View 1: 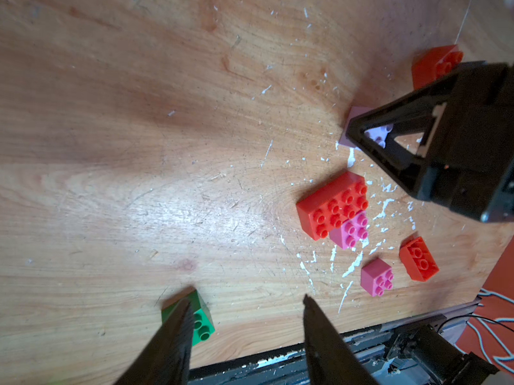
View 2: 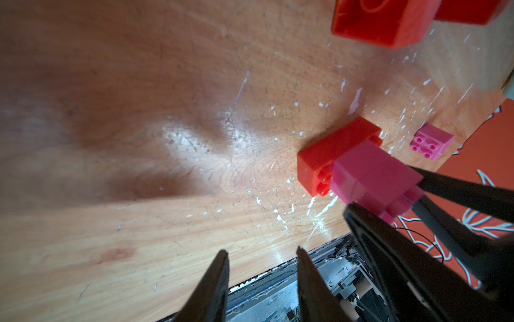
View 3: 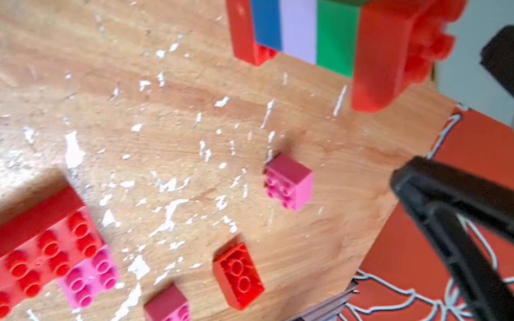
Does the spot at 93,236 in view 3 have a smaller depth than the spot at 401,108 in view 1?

No.

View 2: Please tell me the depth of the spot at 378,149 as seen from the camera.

Around 12.4 centimeters.

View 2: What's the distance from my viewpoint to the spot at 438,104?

Around 21.9 centimeters.

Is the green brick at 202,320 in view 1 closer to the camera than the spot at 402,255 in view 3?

Yes.

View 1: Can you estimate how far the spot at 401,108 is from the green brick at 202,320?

Around 20.5 centimeters.

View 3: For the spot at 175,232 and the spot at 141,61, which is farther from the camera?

The spot at 175,232.

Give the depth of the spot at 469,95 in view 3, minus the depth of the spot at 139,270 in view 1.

32.6 centimeters.

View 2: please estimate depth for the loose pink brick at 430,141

Around 22.6 centimeters.

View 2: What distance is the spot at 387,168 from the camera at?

Around 11.6 centimeters.

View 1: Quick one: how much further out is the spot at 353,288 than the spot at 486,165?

Around 19.3 centimeters.

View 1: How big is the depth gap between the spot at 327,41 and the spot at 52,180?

Around 4.5 centimeters.

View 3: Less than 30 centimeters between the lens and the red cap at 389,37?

Yes.

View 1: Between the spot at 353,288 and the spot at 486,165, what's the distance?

Around 23.4 centimeters.

